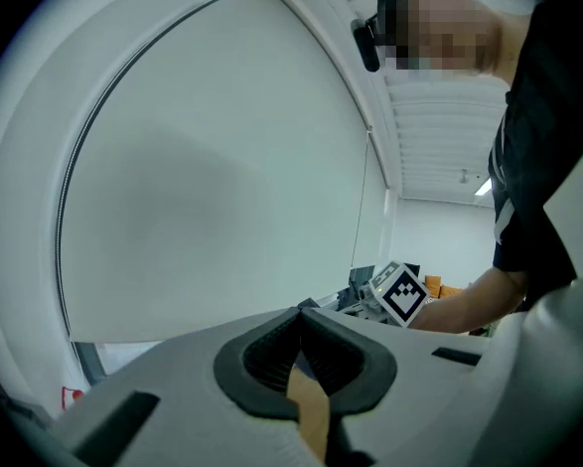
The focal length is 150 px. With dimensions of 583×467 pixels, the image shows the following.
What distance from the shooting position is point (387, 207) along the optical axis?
9.621 ft

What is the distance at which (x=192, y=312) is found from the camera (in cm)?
37.5

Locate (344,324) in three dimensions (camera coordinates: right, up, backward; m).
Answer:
(0.031, -0.055, -0.079)

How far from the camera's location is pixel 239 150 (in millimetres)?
460

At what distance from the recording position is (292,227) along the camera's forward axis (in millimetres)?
685

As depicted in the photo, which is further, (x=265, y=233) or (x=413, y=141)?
(x=413, y=141)

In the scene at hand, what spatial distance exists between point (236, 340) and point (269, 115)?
71.9cm

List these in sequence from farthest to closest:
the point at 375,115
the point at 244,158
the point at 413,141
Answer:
1. the point at 413,141
2. the point at 375,115
3. the point at 244,158

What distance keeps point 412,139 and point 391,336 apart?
2.93m

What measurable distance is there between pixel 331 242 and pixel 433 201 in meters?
3.80

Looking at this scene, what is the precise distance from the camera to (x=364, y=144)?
1.43 metres

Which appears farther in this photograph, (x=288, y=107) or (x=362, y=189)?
(x=362, y=189)

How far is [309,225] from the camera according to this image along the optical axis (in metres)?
0.78

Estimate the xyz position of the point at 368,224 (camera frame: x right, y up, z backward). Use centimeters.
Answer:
(89.3, 11.0, -160.8)

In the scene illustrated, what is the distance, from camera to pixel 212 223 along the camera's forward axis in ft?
1.37

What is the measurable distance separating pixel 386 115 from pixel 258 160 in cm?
215.7

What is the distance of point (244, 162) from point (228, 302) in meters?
0.48

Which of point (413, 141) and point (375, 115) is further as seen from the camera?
point (413, 141)

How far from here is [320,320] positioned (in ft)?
0.28

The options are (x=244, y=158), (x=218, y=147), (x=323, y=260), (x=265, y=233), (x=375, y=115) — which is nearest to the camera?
(x=218, y=147)

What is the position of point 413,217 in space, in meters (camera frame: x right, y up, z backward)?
(2.981, 0.407, -3.030)

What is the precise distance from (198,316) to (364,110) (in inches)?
87.02

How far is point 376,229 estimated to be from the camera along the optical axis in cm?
196.0
